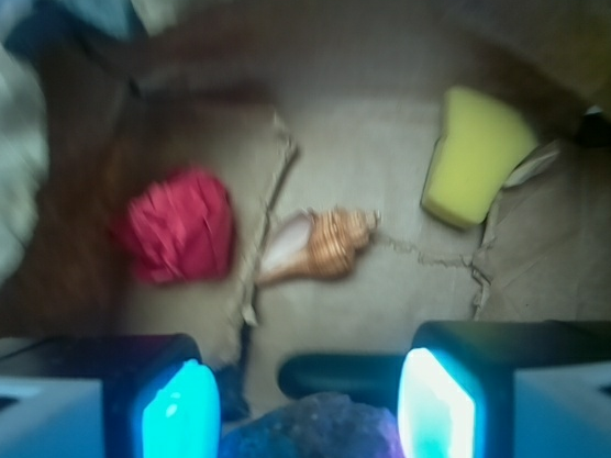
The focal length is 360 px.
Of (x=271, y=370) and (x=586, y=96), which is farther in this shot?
(x=271, y=370)

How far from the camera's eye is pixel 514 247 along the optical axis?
0.179 metres

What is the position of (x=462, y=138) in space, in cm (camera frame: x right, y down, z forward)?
(7.0, -4.0, 16.3)

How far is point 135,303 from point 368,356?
129mm

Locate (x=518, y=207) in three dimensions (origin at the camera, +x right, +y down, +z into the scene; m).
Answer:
(0.105, -0.011, 0.179)

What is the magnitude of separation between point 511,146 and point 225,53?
14.8 centimetres

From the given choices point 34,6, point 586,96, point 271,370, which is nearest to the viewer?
point 34,6

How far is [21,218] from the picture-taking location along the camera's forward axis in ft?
0.345

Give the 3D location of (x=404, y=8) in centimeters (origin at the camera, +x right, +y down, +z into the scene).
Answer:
(4.4, -9.7, 15.6)

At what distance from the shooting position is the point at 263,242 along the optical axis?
18.6 cm

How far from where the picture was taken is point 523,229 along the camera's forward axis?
0.586 feet

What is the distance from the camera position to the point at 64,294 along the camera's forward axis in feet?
0.635

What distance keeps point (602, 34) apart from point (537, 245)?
10.4 cm

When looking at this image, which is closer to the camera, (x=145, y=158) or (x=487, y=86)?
(x=487, y=86)

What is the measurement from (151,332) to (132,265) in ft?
0.127

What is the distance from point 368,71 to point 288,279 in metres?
0.116

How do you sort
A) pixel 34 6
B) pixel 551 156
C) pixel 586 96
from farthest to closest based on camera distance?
1. pixel 551 156
2. pixel 586 96
3. pixel 34 6

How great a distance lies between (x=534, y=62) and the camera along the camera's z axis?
5.28 inches

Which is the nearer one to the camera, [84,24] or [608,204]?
[84,24]

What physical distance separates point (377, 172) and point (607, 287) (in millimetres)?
123

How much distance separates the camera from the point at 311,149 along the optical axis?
0.645 ft

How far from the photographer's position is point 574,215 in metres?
0.176

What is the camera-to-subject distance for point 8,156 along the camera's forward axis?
0.104 m
